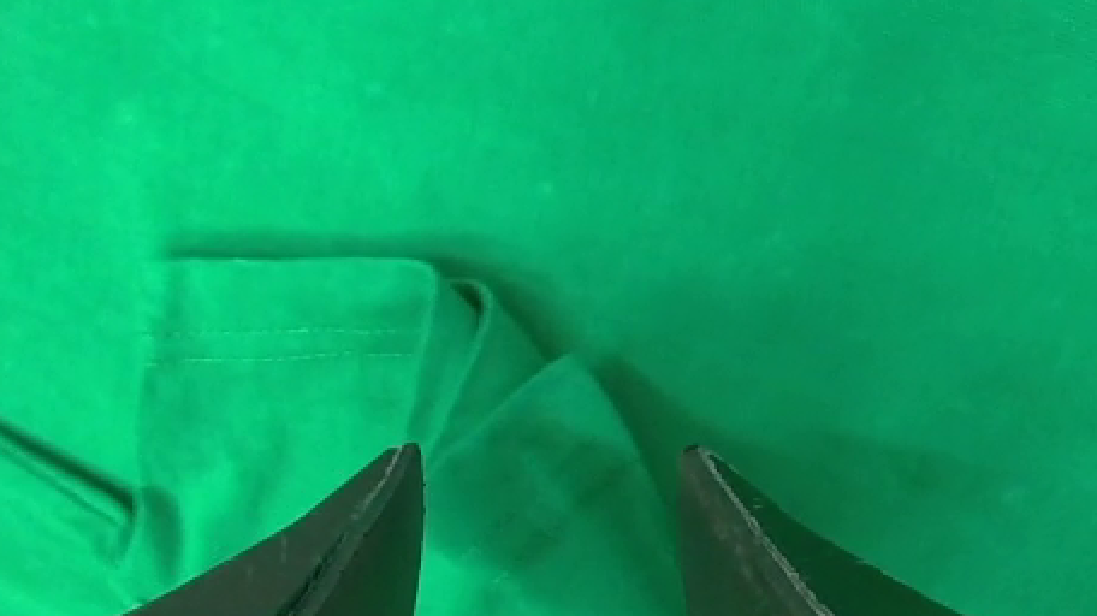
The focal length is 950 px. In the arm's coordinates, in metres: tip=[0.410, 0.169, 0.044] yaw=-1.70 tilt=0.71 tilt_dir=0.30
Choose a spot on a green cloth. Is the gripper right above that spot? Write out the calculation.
Green cloth: at (561, 123)
Where the gripper would land: (587, 428)
Offset right in the image: about -0.007 m
Offset up in the image: about 0.053 m
Image right, in the arm's axes = (cos(yaw), sin(yaw)) = (cos(-1.70), sin(-1.70)) = (-0.129, -0.992)
Image up, in the arm's axes = (-sin(yaw), cos(yaw)) = (0.992, -0.129)
Move = offset right * image right + offset up * image up = -0.007 * (-0.129, -0.992) + 0.053 * (0.992, -0.129) = (0.053, 0.000) m
Target = tip + move = (0.410, 0.169) + (0.053, 0.000) = (0.463, 0.169) m
Length of the move = sqrt(0.053^2 + 0.000^2) = 0.053 m
Lined up (within 0.02 m)? 0.053 >= 0.02, so no
